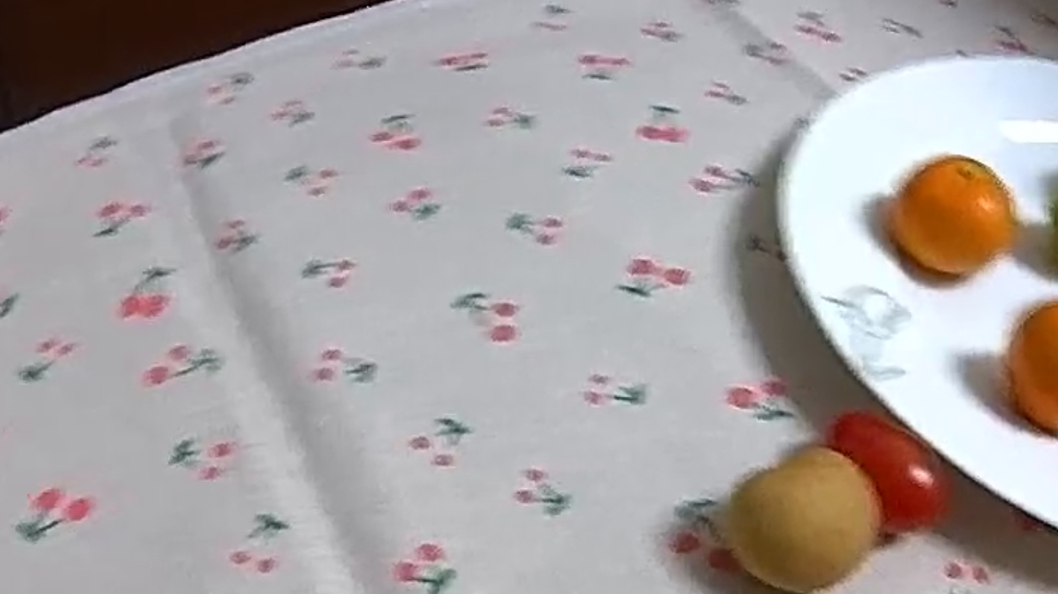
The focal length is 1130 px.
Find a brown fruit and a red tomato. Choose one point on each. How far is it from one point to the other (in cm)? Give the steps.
Brown fruit: at (799, 531), depth: about 20.9 cm
Red tomato: at (887, 465), depth: about 22.5 cm
Gap across the image: about 2.4 cm
Depth gap = 22.5 - 20.9 = 1.6 cm
Straight-line distance = sqrt(gap across the image^2 + depth gap^2) = sqrt(2.4^2 + 1.6^2) = 2.9 cm
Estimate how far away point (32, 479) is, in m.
0.227
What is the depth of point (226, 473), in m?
0.233
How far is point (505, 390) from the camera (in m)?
0.254
